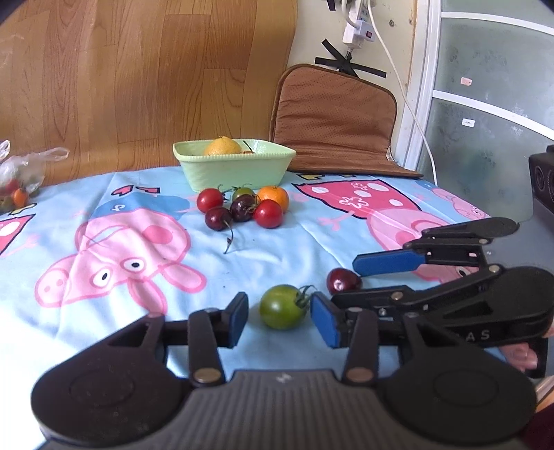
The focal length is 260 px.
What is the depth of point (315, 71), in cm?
49.2
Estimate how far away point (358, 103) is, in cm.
57.1
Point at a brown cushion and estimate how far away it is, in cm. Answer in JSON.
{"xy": [337, 119], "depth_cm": 57.3}
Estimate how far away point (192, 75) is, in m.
0.403
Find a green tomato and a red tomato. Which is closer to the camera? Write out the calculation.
Green tomato: pixel (283, 306), depth ~ 14.4 cm
Red tomato: pixel (268, 216), depth ~ 25.2 cm
Compare the depths: 14.4 < 25.2
Closer: green tomato
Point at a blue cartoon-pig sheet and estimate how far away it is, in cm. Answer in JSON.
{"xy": [104, 250], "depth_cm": 19.4}
